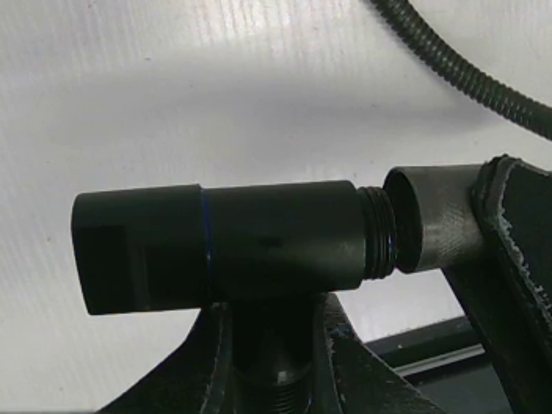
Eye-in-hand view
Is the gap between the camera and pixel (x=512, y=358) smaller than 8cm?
No.
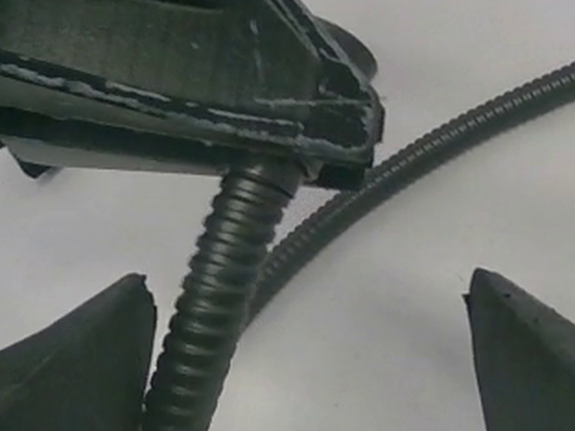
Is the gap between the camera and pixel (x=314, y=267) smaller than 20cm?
No.
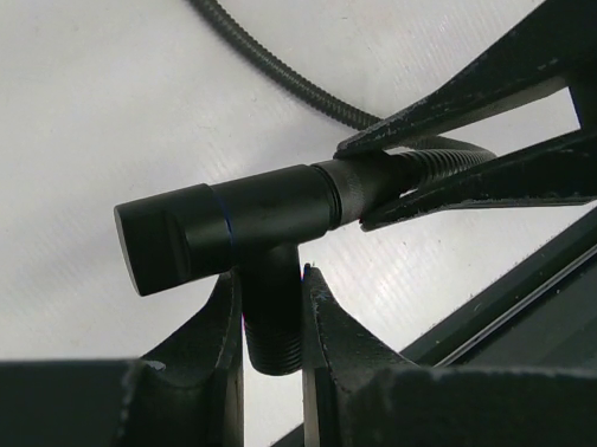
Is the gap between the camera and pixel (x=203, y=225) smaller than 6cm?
No.
